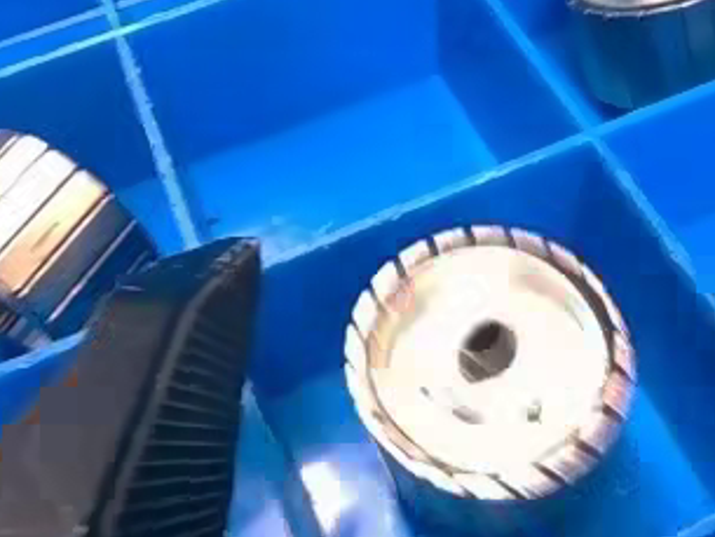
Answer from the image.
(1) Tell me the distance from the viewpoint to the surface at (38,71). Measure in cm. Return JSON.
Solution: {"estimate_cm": 14.8}
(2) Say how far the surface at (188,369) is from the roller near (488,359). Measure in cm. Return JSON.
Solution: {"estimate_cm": 5.6}
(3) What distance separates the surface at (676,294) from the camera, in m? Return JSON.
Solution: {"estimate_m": 0.126}
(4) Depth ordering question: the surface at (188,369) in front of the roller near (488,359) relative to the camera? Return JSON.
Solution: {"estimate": true}
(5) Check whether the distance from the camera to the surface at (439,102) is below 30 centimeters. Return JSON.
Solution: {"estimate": true}
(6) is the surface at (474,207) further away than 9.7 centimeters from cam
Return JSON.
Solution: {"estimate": true}
